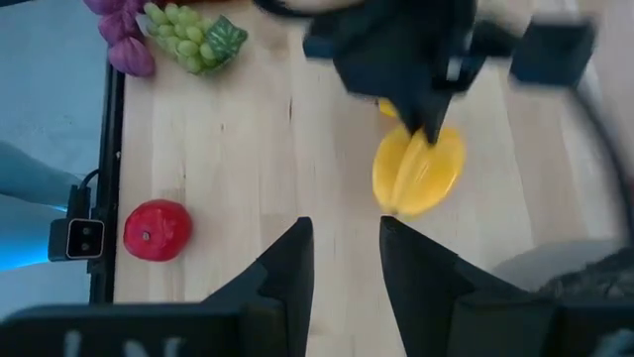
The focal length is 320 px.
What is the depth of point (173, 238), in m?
0.33
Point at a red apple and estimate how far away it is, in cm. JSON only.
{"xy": [157, 230], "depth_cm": 32.5}
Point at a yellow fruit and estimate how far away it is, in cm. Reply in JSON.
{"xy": [418, 171], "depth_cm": 27.4}
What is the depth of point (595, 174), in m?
0.32
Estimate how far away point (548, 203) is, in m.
0.32
